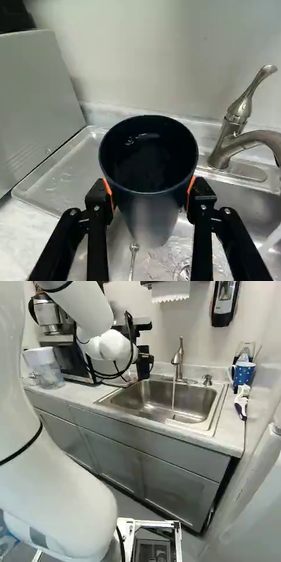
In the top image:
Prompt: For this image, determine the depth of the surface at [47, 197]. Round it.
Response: 14 in

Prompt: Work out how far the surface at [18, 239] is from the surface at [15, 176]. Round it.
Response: 6 in

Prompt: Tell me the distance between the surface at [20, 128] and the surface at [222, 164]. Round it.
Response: 20 in

